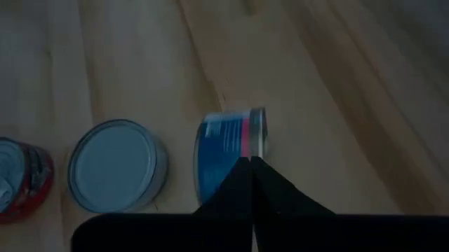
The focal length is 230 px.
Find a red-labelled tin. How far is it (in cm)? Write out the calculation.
Pixel: (27, 171)
Endpoints: (27, 144), (27, 216)
Apparent span = 216 - 144 = 72 px
Actual span: about 7.3 cm
Distance = focal length * actual span / apparent span = 230 * 7.3 / 72 = 23.3 cm
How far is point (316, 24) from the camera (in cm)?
25.6
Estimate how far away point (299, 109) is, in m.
0.227
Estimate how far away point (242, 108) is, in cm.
23.6
